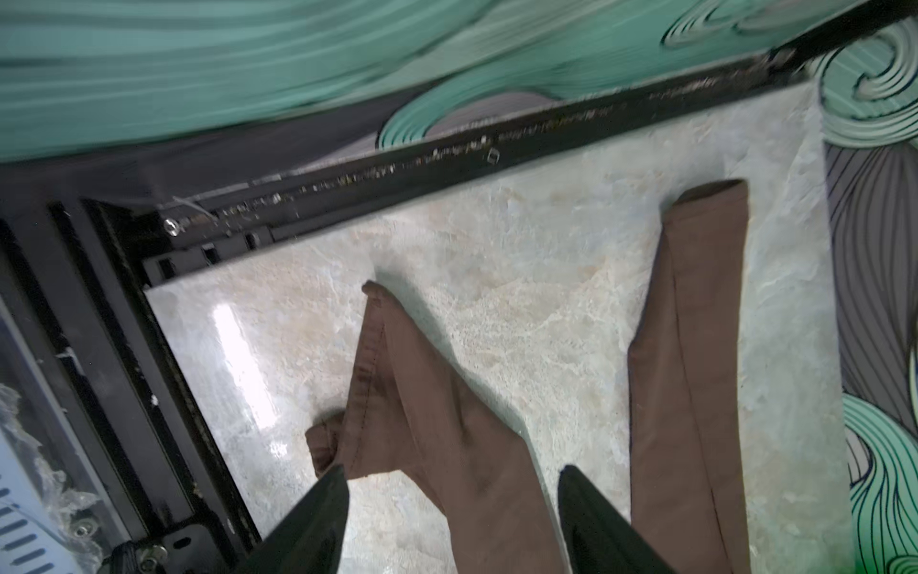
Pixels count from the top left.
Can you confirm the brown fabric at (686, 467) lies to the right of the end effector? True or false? true
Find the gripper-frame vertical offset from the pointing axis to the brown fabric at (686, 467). 25.4 centimetres down.
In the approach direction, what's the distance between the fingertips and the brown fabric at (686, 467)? Approximately 19.2 centimetres.
